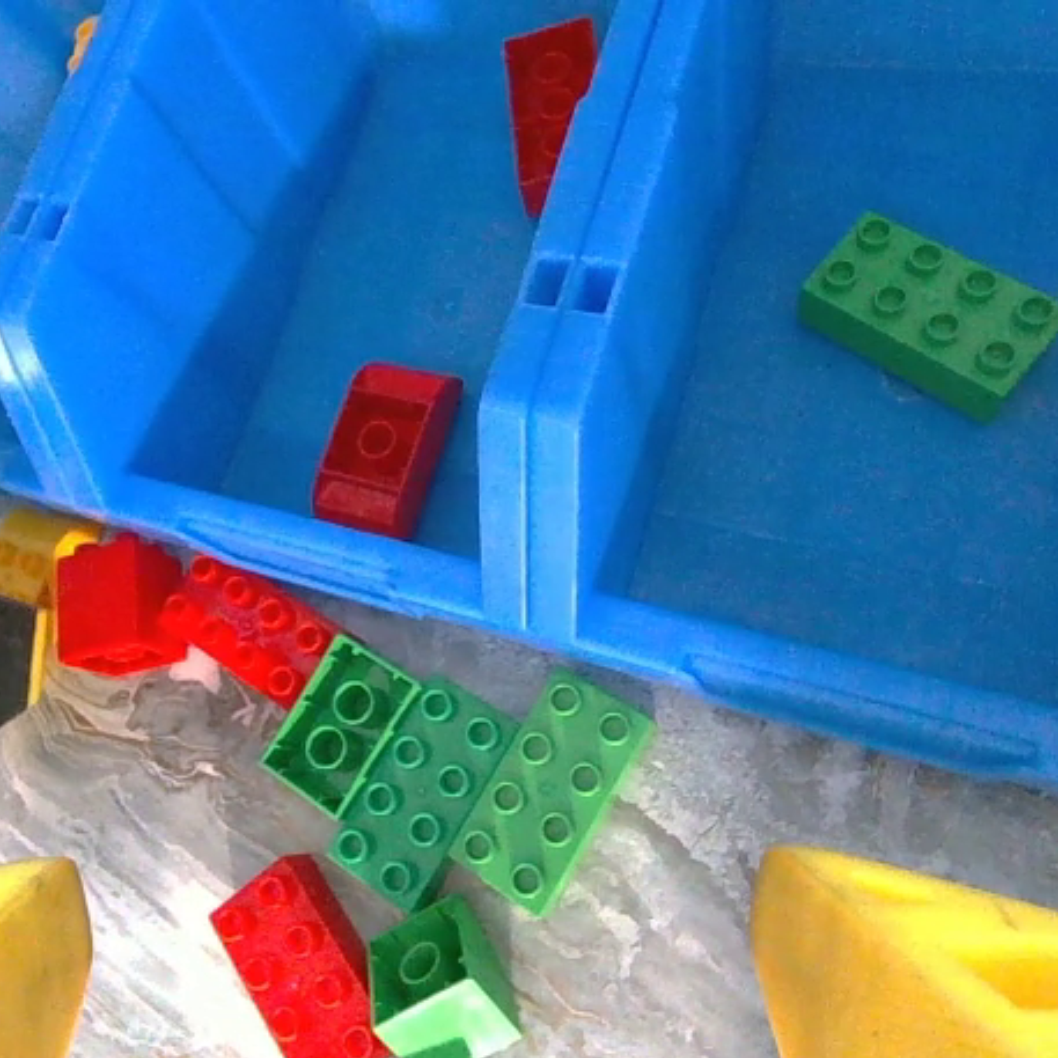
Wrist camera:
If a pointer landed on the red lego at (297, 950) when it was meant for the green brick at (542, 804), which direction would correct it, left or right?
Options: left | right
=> right
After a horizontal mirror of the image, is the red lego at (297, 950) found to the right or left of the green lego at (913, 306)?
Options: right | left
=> right
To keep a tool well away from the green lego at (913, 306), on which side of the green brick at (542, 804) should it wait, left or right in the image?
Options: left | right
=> left
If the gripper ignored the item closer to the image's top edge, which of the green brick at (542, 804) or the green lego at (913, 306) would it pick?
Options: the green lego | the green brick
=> the green brick
